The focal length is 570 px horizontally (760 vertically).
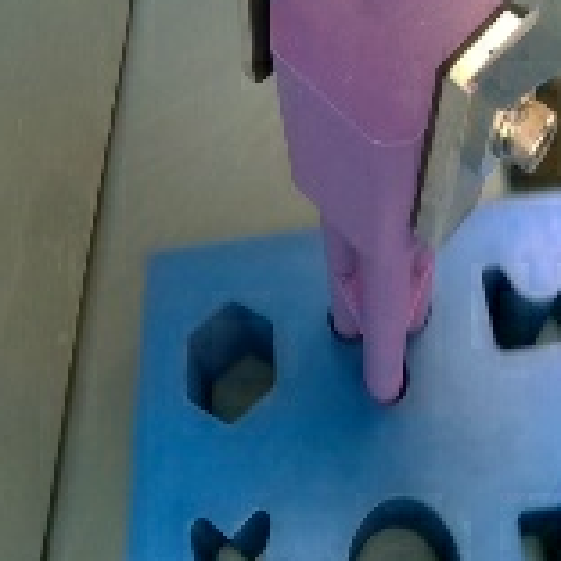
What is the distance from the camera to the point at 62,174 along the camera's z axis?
1.092 feet

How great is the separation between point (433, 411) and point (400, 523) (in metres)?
0.046

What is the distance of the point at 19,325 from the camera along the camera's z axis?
291mm

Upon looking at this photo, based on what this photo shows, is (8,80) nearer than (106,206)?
Yes

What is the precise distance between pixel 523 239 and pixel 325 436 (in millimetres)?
115

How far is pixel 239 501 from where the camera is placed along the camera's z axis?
232 millimetres

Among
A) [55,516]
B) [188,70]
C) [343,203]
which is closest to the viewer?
[343,203]

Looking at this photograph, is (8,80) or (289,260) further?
(8,80)

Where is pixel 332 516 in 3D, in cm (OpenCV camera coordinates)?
(2.1, 6.9, 22.5)

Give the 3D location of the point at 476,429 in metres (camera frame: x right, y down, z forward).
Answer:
(0.080, 0.045, 0.226)

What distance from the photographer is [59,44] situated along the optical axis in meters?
0.345

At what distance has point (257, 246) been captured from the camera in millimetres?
270

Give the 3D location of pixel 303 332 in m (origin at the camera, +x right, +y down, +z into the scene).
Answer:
(0.011, 0.017, 0.252)

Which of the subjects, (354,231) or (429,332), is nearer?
(354,231)

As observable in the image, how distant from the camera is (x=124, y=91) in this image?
38.9 centimetres

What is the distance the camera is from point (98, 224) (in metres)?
0.350

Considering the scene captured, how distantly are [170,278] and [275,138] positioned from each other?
0.117m

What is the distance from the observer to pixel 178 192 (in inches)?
13.82

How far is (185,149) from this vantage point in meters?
0.362

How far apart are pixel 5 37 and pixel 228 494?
21.9 cm

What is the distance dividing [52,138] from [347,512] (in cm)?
23.0

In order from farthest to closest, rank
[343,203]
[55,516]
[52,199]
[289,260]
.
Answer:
[52,199] → [55,516] → [289,260] → [343,203]
